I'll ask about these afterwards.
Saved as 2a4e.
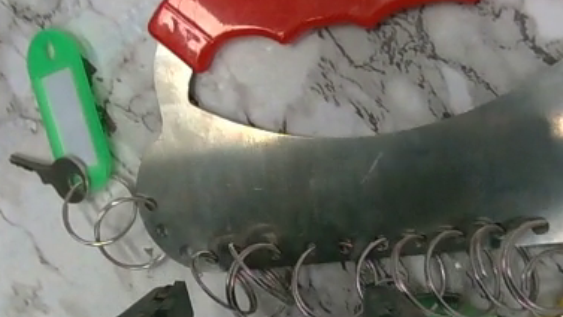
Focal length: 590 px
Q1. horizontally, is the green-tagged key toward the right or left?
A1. left

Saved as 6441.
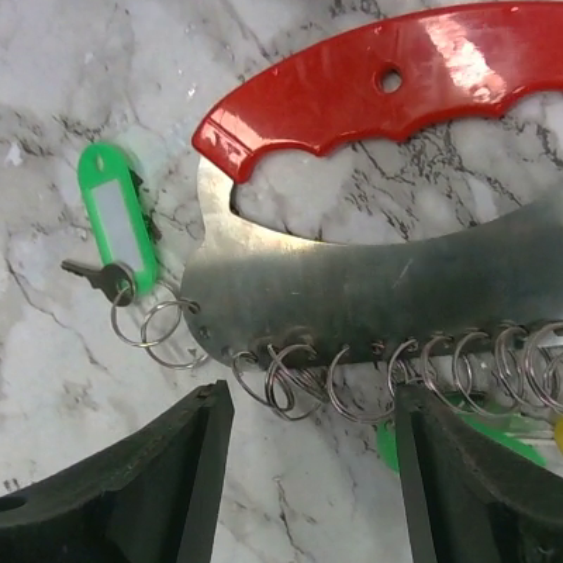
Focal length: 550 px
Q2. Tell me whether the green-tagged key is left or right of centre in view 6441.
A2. left

